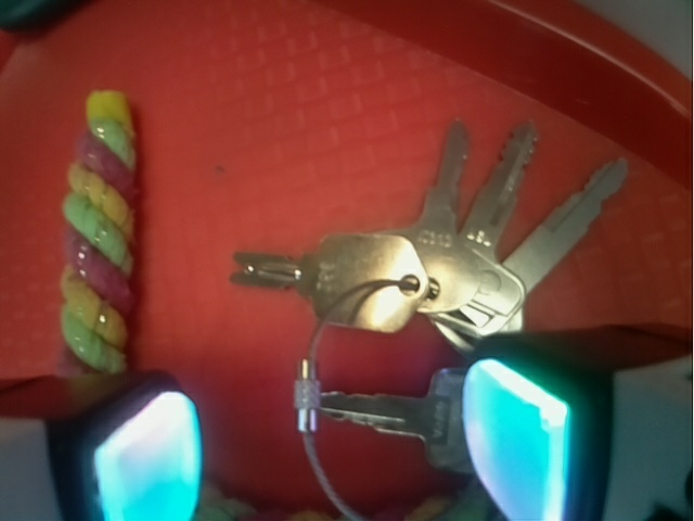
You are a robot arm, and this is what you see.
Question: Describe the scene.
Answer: A bunch of keys on a wire loop lies on a red textured surface with a raised rim. A twisted, multicoloured rope-like item is on the left, with more of a similar item partly visible at the bottom. Two gripper fingers with glowing cyan-white faces reach in from the lower sides.

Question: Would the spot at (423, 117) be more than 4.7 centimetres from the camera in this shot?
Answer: yes

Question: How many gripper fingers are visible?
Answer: Two gripper fingers are visible.

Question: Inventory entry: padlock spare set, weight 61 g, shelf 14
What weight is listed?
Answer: The listed weight is 61 g.

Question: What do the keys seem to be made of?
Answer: Silvery metal

